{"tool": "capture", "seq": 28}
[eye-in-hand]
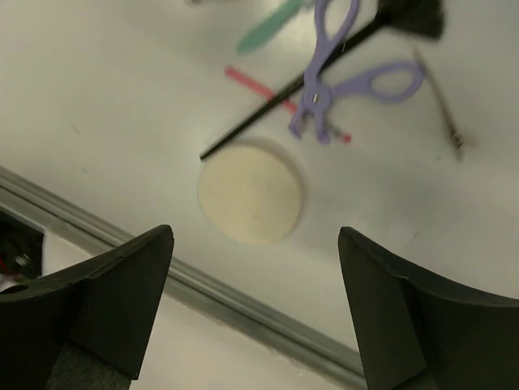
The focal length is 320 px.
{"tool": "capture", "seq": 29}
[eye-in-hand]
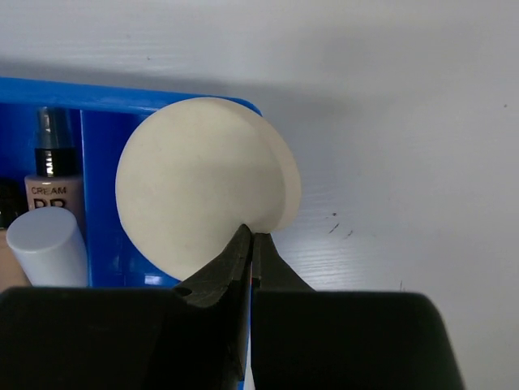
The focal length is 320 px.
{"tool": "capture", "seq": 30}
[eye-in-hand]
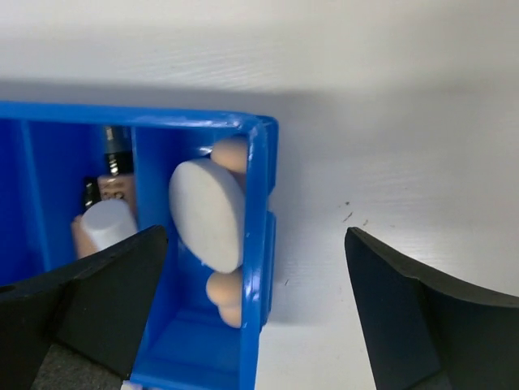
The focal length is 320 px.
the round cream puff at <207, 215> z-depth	23.0 cm
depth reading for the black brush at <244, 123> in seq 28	23.8 cm
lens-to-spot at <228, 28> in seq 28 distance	22.5 cm
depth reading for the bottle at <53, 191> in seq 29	19.1 cm
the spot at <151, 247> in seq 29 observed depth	14.8 cm
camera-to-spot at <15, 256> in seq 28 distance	37.0 cm
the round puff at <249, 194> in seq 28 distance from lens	25.7 cm
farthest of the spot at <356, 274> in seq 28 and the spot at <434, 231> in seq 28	the spot at <434, 231> in seq 28
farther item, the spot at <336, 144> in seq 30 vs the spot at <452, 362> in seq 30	the spot at <336, 144> in seq 30
